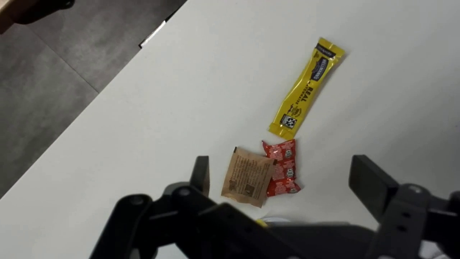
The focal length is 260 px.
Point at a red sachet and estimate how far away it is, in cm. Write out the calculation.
Pixel: (280, 151)
Endpoints: (279, 143), (283, 193)
Size in pixels = √((283 - 279)² + (193 - 143)²) = 50 px
Physical size ≈ 5.8 cm
Distance from the camera = focal length × physical size / size in pixels = 260 × 5.8 / 50 = 30.2 cm
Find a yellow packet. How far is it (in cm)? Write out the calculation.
Pixel: (328, 53)
Endpoints: (279, 136), (333, 44)
Size in pixels = √((333 - 279)² + (136 - 44)²) = 107 px
Physical size ≈ 10.8 cm
Distance from the camera = focal length × physical size / size in pixels = 260 × 10.8 / 107 = 26.2 cm
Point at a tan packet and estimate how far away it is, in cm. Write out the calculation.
Pixel: (251, 166)
Endpoints: (227, 171), (268, 184)
Size in pixels = √((268 - 227)² + (184 - 171)²) = 43 px
Physical size ≈ 4.8 cm
Distance from the camera = focal length × physical size / size in pixels = 260 × 4.8 / 43 = 29.0 cm
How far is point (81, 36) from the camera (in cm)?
113.1
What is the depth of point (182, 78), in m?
0.28
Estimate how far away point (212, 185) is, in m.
0.31
